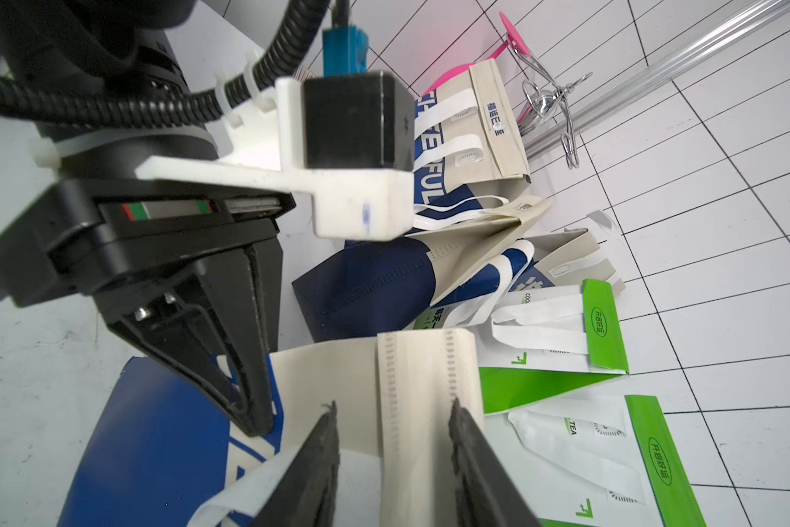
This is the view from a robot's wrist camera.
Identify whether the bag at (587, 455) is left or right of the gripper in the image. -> right
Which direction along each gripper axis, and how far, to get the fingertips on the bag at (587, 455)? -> right by 0.207 m, down by 0.241 m, forward by 0.143 m
